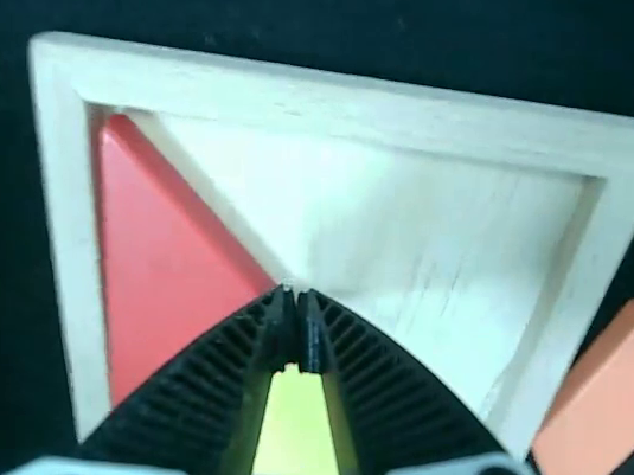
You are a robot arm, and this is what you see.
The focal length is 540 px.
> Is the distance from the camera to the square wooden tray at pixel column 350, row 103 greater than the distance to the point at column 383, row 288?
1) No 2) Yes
1
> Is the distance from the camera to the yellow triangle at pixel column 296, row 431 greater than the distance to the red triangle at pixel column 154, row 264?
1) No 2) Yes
2
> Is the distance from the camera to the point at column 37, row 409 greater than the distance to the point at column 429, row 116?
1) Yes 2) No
1
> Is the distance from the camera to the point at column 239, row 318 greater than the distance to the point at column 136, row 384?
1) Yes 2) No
2
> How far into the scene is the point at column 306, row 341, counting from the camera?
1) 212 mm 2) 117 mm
2
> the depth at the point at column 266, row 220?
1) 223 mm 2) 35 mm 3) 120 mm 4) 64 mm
3
